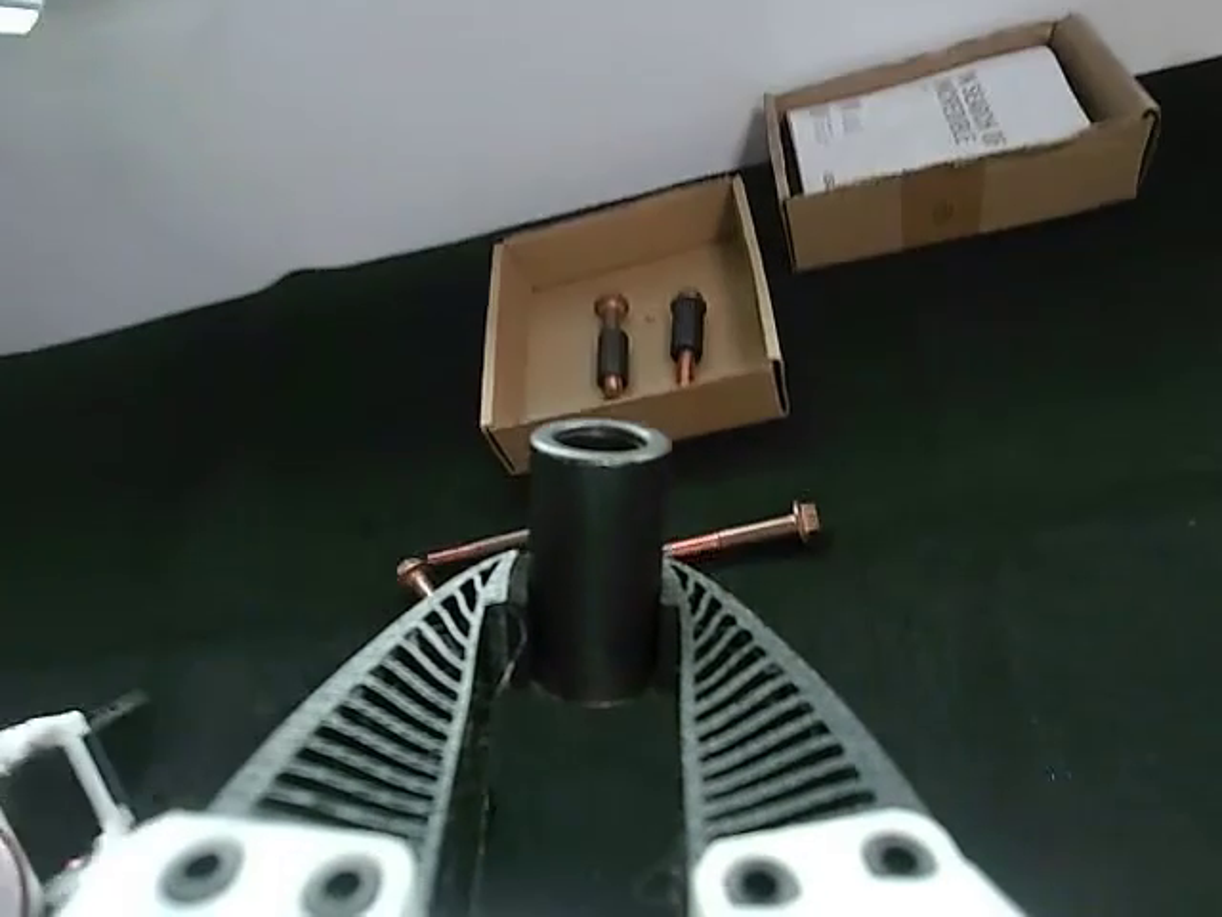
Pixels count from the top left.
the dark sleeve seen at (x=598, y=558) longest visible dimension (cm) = 4
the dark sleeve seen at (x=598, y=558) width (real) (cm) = 2
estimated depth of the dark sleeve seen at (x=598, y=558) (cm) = 12
